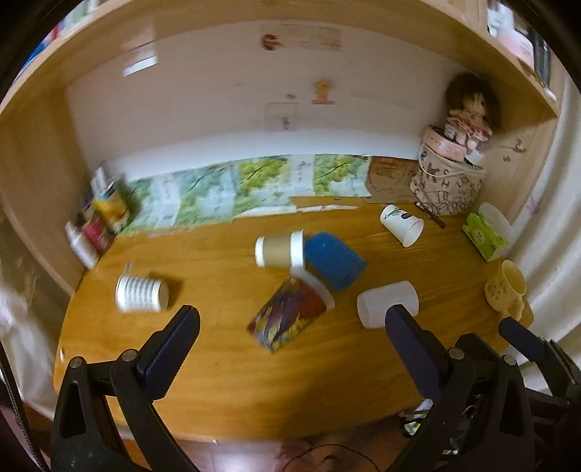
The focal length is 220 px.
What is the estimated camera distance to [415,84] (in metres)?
0.392

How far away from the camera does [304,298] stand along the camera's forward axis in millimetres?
295

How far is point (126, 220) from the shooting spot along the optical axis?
492mm

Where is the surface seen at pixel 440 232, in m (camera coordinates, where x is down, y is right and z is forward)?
(-0.026, 0.393, 0.494)

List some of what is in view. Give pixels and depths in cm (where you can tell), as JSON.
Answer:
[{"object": "blue cup", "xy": [333, 265], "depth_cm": 36.7}, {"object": "colourful printed cup", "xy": [290, 314], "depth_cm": 28.8}, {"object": "wooden desk", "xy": [218, 355], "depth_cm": 30.1}, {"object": "white paper cup", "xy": [402, 224], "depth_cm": 42.9}, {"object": "white lid", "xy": [297, 248], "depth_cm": 36.9}, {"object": "plain white cup", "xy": [386, 303]}]

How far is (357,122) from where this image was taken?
1.556 ft

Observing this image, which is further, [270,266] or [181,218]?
[181,218]

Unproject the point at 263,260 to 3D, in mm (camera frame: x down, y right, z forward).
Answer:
(30, -48, 386)

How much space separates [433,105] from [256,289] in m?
0.645

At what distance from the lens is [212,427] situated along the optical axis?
220mm

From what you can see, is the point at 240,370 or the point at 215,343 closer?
the point at 240,370

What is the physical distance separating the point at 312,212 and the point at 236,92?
0.334 m

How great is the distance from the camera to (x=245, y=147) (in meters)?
0.490

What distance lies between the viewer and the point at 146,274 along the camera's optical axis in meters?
0.400

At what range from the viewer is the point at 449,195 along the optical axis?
0.491 metres

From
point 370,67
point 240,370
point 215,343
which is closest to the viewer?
point 240,370

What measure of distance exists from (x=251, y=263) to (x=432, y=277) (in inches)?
14.79

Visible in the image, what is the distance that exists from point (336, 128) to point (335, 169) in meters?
0.117
